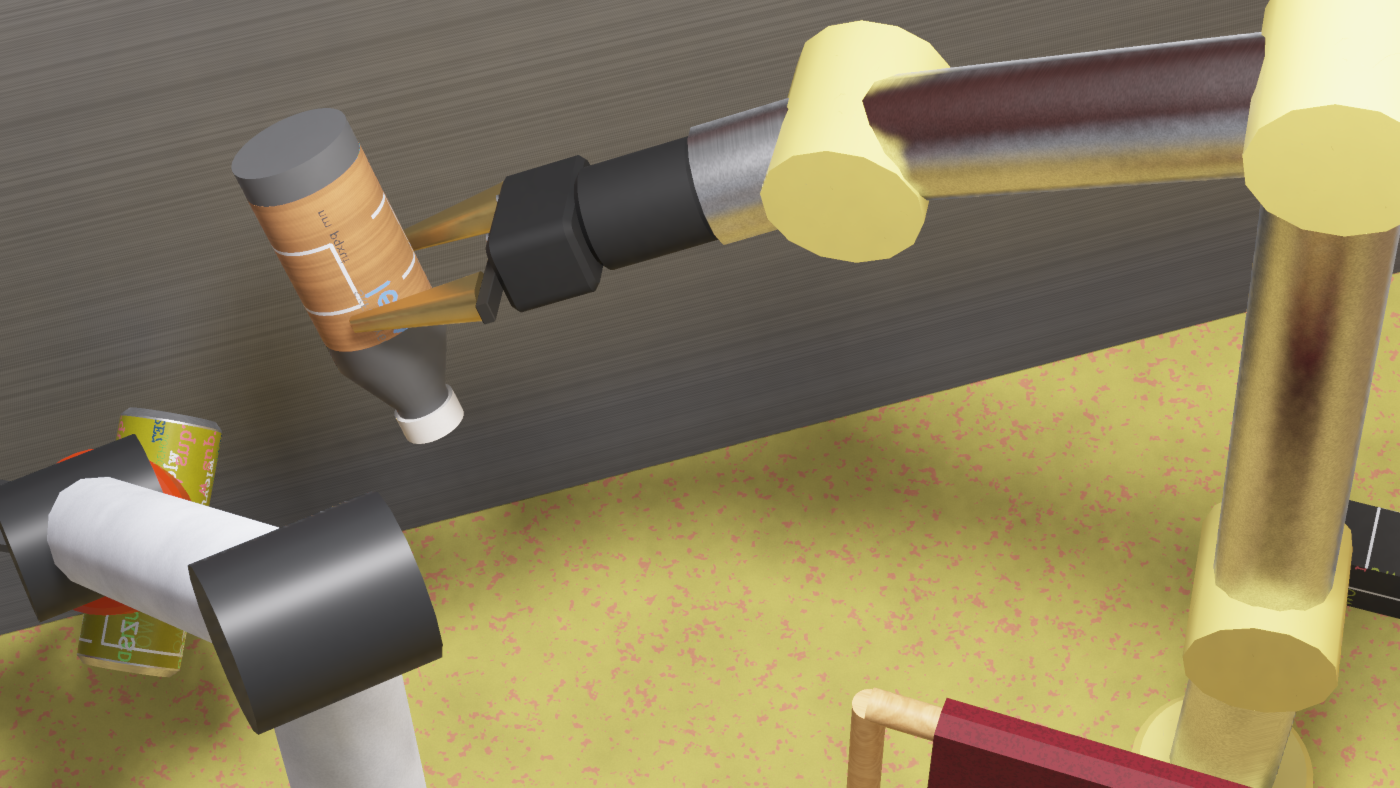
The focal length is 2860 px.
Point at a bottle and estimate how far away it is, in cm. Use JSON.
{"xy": [348, 262], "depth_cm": 128.1}
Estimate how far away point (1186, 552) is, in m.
1.602
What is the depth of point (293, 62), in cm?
137.3
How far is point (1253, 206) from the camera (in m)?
1.710
